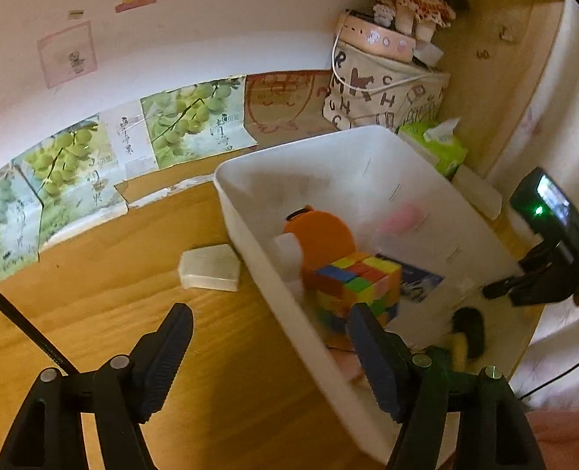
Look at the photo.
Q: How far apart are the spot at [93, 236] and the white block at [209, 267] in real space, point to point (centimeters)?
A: 17.7 centimeters
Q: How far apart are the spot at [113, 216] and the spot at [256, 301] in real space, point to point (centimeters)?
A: 21.9 centimeters
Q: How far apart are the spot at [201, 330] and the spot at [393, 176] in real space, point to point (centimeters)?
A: 30.8 centimeters
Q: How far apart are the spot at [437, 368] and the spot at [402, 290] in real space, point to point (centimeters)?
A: 20.4 centimeters
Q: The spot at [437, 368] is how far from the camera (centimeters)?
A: It's 6.9 centimeters away.
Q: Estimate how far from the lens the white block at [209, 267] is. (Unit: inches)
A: 9.7 inches, roughly.
